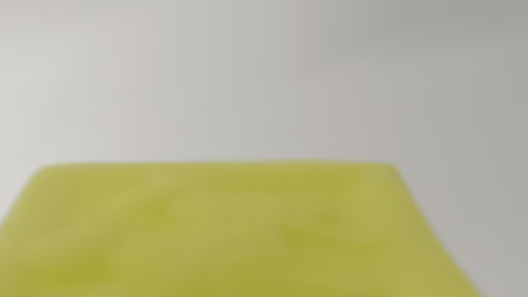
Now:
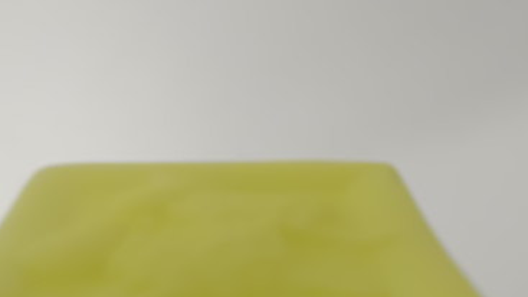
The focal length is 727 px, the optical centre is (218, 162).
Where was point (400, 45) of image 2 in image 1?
[498, 103]
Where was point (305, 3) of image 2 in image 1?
[350, 39]
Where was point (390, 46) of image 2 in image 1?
[482, 105]
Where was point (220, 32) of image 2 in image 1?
[215, 84]
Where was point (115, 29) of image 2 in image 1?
[49, 80]
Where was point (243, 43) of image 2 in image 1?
[252, 102]
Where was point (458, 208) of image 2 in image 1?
out of view
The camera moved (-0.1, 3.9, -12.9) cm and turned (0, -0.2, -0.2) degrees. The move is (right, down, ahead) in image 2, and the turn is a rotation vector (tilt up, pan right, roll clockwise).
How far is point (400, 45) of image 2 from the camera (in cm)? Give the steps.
Same point in image 1: (498, 103)
Lens distortion: small
Without the rotation = (498, 103) rotated by (0, 0.2, 0.2) degrees = (501, 104)
Parallax in x = 501 − 400 = 101 px
Pixels from centre = 501 − 218 = 283 px
Depth = (focal length × move right − pixels from centre × move ahead) / parallax = (727 × (-0.1) − 283 × (-12.9)) / 101 = (-72.7 − (-3650.7)) / 101 = 3578 / 101 = 35.4 cm
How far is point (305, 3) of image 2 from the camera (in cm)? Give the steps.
Same point in image 1: (350, 39)
Lens distortion: small
Without the rotation = (350, 39) rotated by (0, 0.2, 0.2) degrees = (353, 39)
Parallax in x = 353 − 305 = 48 px
Pixels from centre = 353 − 218 = 135 px
Depth = (focal length × move right − pixels from centre × move ahead) / parallax = (727 × (-0.1) − 135 × (-12.9)) / 48 = (-72.7 − (-1741.5)) / 48 = 1668.8 / 48 = 34.8 cm
